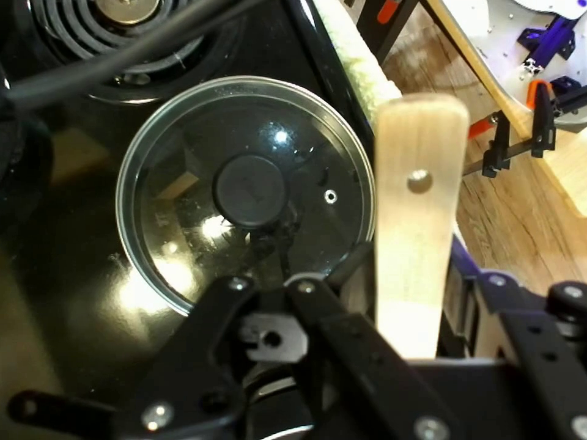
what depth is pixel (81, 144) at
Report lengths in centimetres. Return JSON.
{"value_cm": 39.2}

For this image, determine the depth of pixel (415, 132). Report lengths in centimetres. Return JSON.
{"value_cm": 11.5}

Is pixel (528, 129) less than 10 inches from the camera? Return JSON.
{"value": false}

